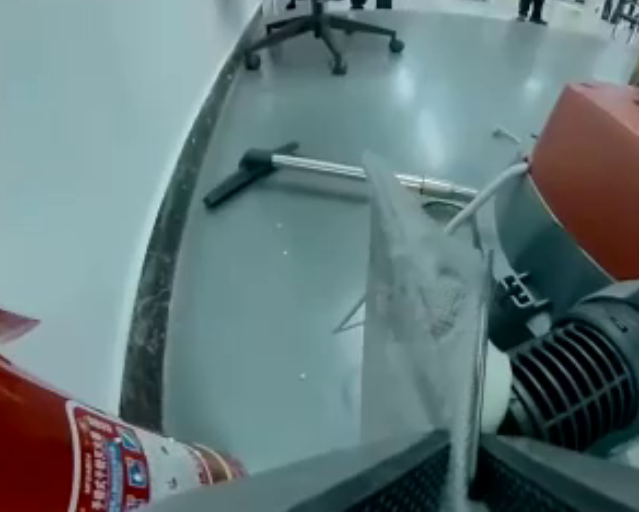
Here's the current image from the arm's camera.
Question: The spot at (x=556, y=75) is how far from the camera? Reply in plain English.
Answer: The depth of the spot at (x=556, y=75) is 123.0 cm.

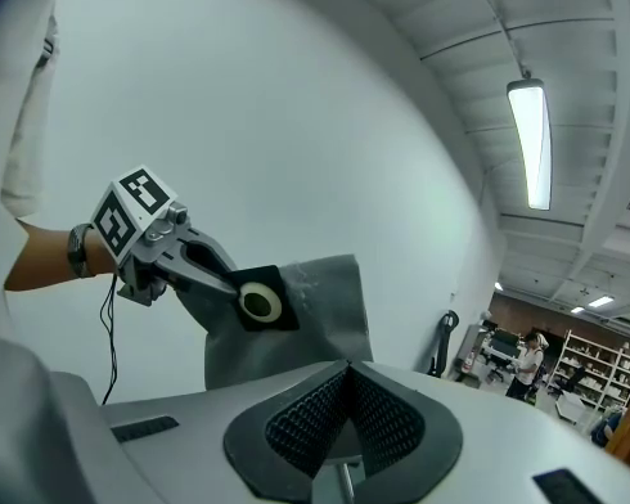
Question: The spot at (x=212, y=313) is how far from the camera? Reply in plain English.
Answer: The depth of the spot at (x=212, y=313) is 24.1 cm.

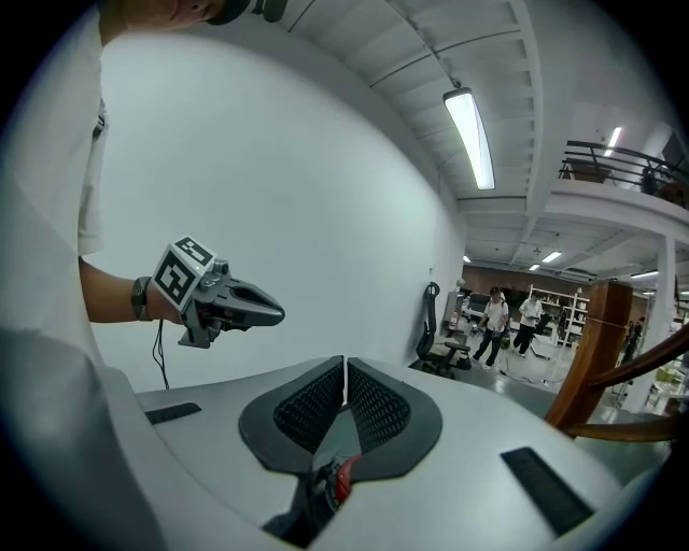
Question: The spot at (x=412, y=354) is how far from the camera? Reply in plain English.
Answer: The depth of the spot at (x=412, y=354) is 181.3 cm.

